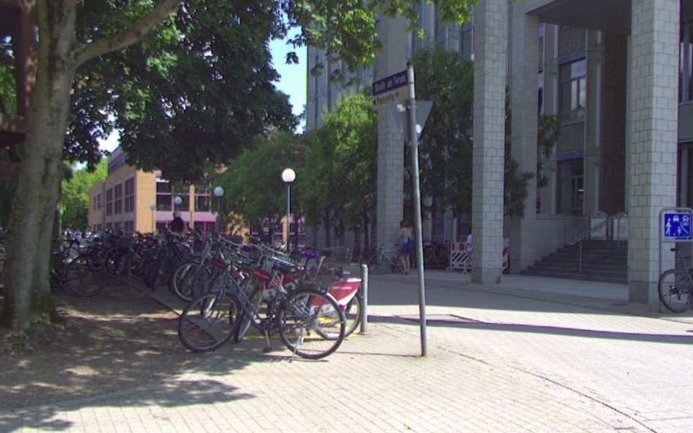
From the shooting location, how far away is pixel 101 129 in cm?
2222

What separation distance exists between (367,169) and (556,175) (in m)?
8.85

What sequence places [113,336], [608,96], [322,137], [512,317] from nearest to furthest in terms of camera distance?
[113,336]
[512,317]
[608,96]
[322,137]

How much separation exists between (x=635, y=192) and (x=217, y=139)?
30.8ft

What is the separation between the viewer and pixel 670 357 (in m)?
8.03

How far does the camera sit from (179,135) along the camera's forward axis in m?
18.6

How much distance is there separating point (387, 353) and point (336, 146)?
24.8 m

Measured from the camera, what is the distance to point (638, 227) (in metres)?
14.5

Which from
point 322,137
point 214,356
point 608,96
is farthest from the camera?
point 322,137

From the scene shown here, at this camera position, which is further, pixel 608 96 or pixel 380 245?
pixel 608 96

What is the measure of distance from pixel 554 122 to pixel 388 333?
21633mm

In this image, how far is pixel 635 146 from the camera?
14599 millimetres

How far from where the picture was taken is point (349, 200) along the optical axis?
102ft

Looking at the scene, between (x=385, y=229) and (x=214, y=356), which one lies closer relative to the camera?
(x=214, y=356)

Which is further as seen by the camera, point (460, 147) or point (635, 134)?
point (460, 147)

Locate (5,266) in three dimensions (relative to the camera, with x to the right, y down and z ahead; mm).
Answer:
(-3599, 512, 7492)

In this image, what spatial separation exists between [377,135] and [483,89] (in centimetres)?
575

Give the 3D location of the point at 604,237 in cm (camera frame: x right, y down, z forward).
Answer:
(938, 76, 2734)

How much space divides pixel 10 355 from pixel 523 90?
2249 cm

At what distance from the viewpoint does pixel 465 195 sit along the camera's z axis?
85.0ft

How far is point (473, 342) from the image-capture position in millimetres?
8665

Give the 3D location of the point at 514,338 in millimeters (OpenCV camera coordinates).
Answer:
(2064, 1455, 9136)

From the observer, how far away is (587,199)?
102 feet
